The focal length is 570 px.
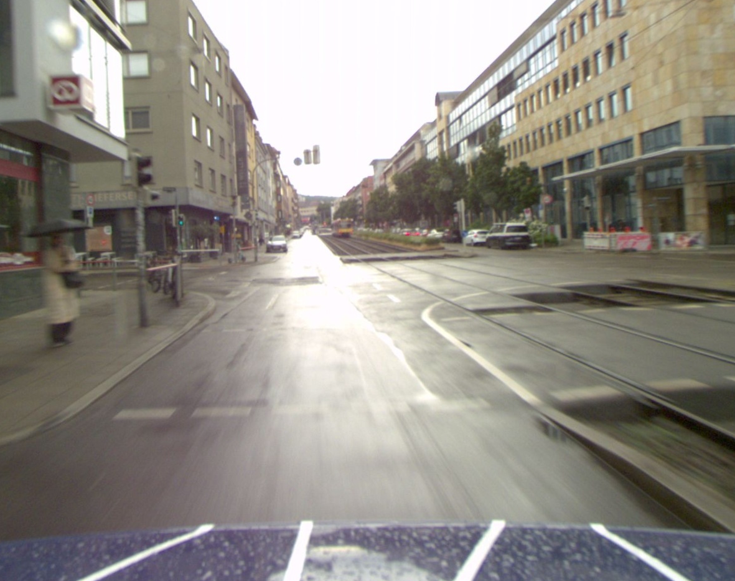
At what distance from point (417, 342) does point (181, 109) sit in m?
27.4

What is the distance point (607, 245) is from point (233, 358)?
30292mm

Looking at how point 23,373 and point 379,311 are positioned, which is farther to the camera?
point 379,311

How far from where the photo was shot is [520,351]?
7868mm

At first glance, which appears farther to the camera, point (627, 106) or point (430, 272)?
point (627, 106)

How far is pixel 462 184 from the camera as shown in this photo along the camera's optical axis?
221ft

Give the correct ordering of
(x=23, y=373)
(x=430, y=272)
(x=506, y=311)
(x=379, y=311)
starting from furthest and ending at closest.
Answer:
(x=430, y=272) > (x=379, y=311) > (x=506, y=311) > (x=23, y=373)

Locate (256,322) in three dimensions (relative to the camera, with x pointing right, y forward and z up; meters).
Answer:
(-2.32, 11.43, -0.62)

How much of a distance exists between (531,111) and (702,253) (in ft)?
86.2

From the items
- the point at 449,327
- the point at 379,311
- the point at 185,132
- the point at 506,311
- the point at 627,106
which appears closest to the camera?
the point at 449,327

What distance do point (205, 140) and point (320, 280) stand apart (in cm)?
2009

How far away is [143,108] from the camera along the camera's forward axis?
30.9 meters

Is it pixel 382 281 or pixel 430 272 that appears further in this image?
pixel 430 272

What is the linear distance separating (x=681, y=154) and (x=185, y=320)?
28.8 metres

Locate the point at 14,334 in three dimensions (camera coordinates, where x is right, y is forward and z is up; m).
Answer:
(-6.22, 9.39, -0.77)

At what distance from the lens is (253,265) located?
3053 centimetres

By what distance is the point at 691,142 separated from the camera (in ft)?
104

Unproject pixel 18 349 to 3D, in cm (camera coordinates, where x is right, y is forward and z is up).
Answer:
(-527, 808, -88)

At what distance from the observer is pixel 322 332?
1011 cm

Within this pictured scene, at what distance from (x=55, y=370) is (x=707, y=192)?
110 ft

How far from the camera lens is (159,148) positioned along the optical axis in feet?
102

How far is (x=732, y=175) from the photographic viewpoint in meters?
31.8

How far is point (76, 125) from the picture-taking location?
39.8ft
